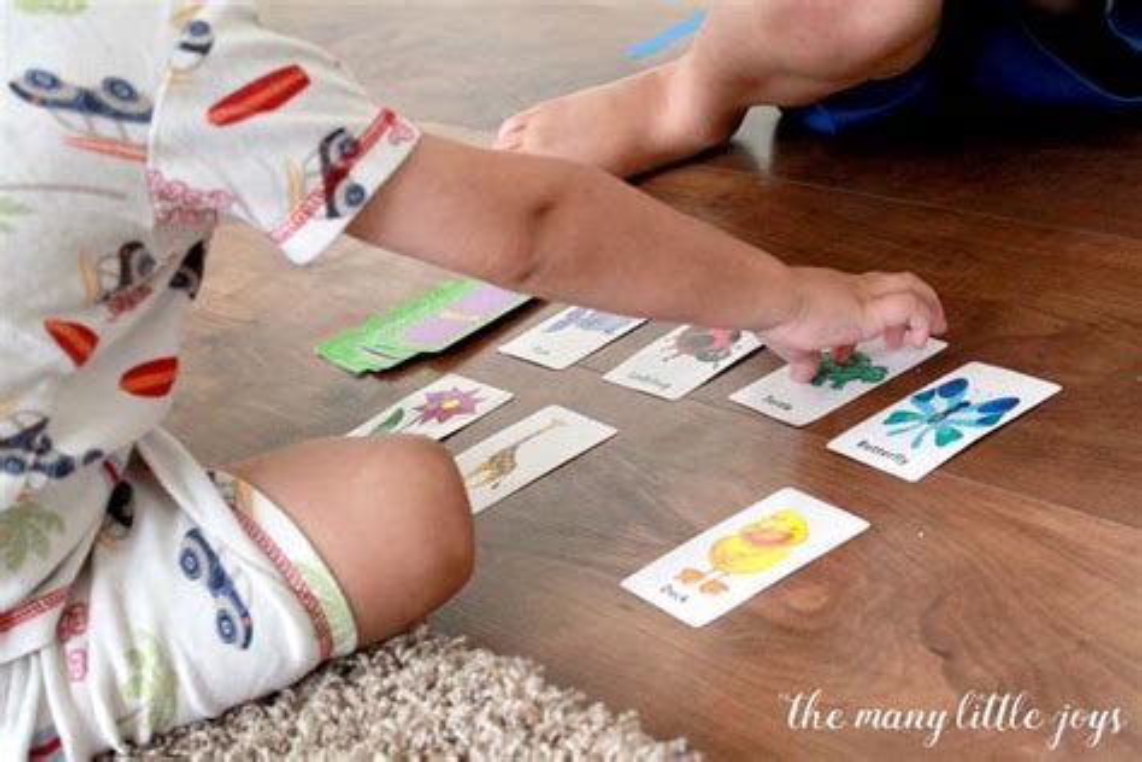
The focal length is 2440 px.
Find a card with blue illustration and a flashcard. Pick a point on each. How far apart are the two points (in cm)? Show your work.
Card with blue illustration: at (943, 420), depth ≈ 93.3 cm
Flashcard: at (743, 555), depth ≈ 88.0 cm
Difference in the image plane ≈ 9.3 cm
Depth difference = 93.3 − 88.0 = 5.3 cm
Total distance = √(difference in the image plane² + depth difference²) = √(9.3² + 5.3²) = 10.7 cm
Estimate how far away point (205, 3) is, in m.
0.758
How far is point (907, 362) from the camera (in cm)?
97.5
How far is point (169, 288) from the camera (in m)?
0.817
